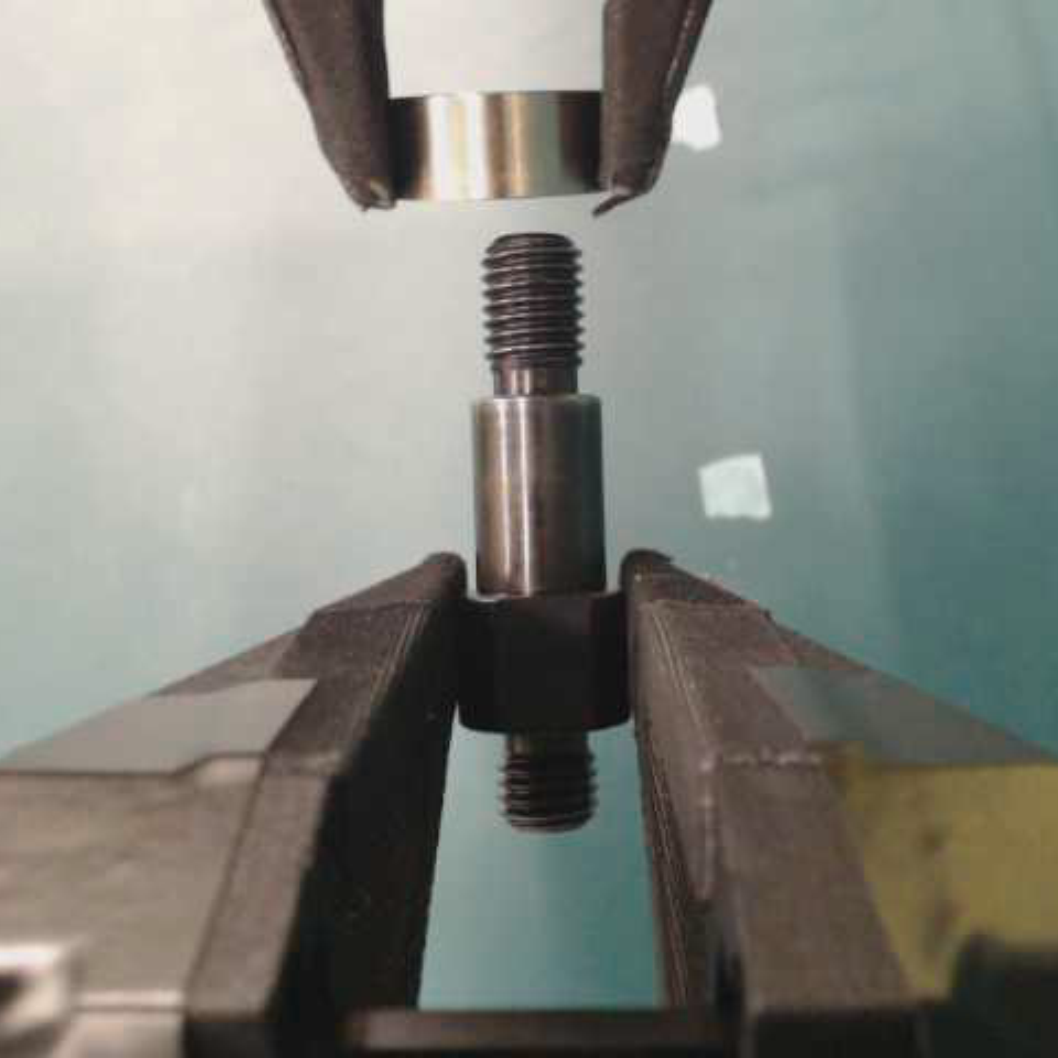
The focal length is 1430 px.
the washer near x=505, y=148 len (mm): 19
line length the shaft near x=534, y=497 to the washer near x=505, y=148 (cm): 4
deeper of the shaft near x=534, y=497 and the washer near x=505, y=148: shaft
